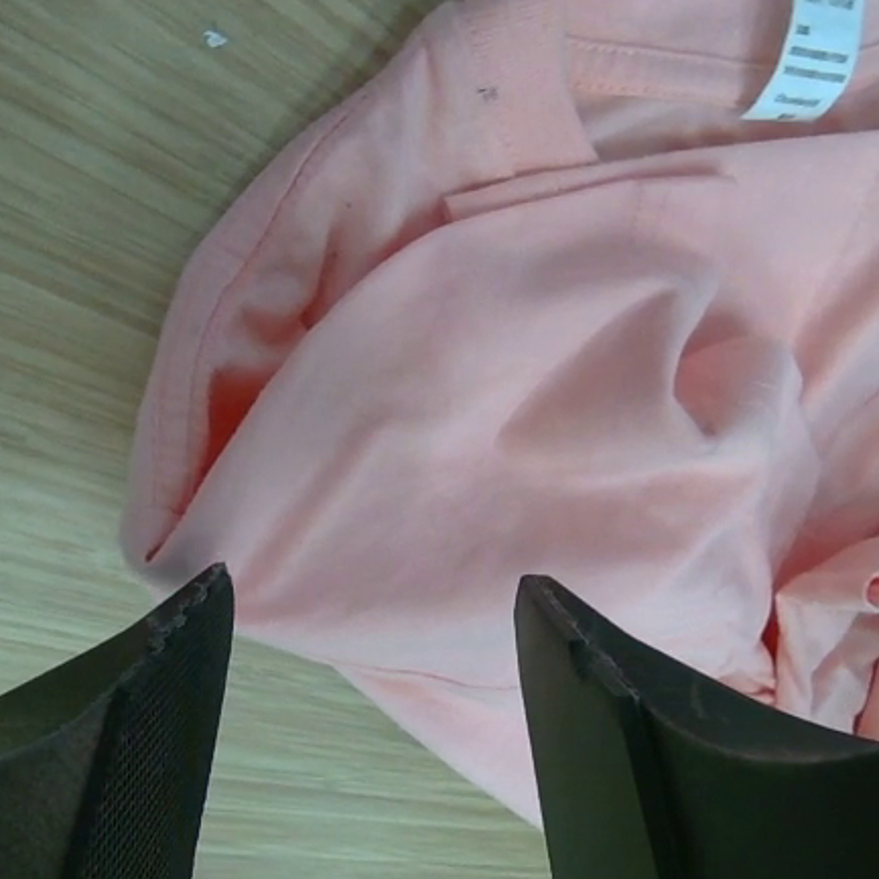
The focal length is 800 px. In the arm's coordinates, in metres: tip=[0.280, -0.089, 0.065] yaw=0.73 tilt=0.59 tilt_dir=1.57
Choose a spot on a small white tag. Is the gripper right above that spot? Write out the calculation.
Small white tag: at (823, 45)
Going straight down, the gripper lands at: (316, 509)
Error right in the image ≈ 0.131 m
Error up in the image ≈ 0.096 m
Image right, in the arm's axes = (cos(yaw), sin(yaw)) = (cos(0.73), sin(0.73)) = (0.745, 0.667)
Image up, in the arm's axes = (-sin(yaw), cos(yaw)) = (-0.667, 0.745)
Move = error right · image right + error up · image up = 0.131 · (0.745, 0.667) + 0.096 · (-0.667, 0.745) = (0.034, 0.159) m
Goal = tip + move = (0.280, -0.089) + (0.034, 0.159) = (0.314, 0.070) m
Length of the move = √(0.034² + 0.159²) = 0.163 m
Lined up (within 0.02 m)? 0.163 ≥ 0.02, so no
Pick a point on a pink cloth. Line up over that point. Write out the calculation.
Pink cloth: at (591, 329)
Going straight down, the gripper lands at: (316, 509)
Error right in the image ≈ 0.067 m
Error up in the image ≈ 0.036 m
Image right, in the arm's axes = (cos(yaw), sin(yaw)) = (cos(0.73), sin(0.73)) = (0.745, 0.667)
Image up, in the arm's axes = (-sin(yaw), cos(yaw)) = (-0.667, 0.745)
Move = error right · image right + error up · image up = 0.067 · (0.745, 0.667) + 0.036 · (-0.667, 0.745) = (0.026, 0.072) m
Goal = tip + move = (0.280, -0.089) + (0.026, 0.072) = (0.306, -0.017) m
Length of the move = √(0.026² + 0.072²) = 0.077 m
Lined up already (within 0.02 m)? 0.077 ≥ 0.02, so no
